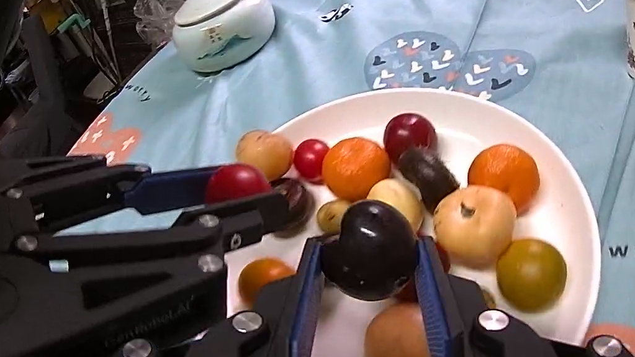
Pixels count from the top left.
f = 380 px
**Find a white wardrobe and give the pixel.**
The camera can't see the white wardrobe from here.

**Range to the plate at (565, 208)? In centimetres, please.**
about 21.0 centimetres

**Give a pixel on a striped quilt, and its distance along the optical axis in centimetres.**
This image doesn't seem to have a striped quilt in it.

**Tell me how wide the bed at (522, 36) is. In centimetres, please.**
No bed in view, so I can't say.

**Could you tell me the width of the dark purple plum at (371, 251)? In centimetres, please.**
about 2.6 centimetres

